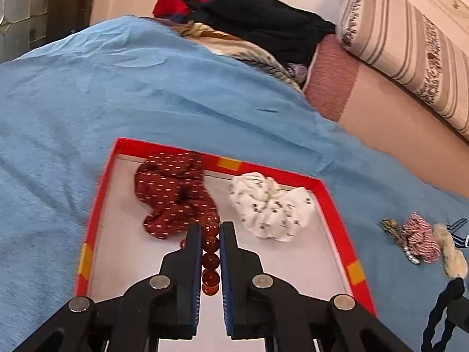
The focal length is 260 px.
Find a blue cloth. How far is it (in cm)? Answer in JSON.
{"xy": [13, 135], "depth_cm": 24.7}
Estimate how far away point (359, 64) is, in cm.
55.9
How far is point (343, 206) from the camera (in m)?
0.354
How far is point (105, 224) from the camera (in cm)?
21.3
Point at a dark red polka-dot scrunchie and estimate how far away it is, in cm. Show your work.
Pixel: (169, 181)
Edge pixels: (146, 203), (205, 188)
Size in pixels = sqrt((205 - 146)**2 + (203 - 188)**2) = 61 px
Real size ~ 5.5 cm
Distance from the camera = focal length * real size / size in pixels = 260 * 5.5 / 61 = 23.4 cm
